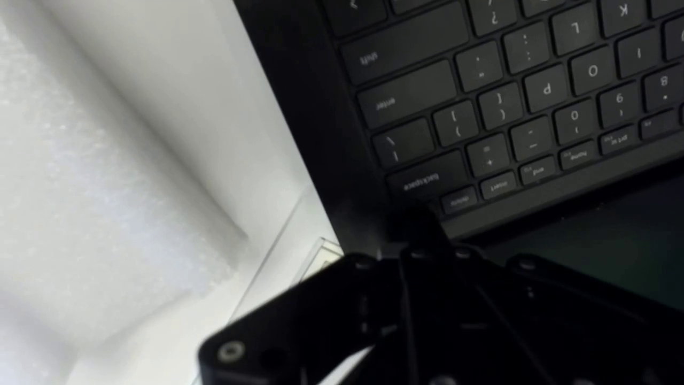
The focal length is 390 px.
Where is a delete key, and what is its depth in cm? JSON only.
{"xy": [458, 199], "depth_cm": 16.9}
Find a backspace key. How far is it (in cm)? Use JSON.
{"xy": [425, 177], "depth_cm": 16.4}
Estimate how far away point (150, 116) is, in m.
0.157
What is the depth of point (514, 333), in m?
0.085
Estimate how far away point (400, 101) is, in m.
0.151
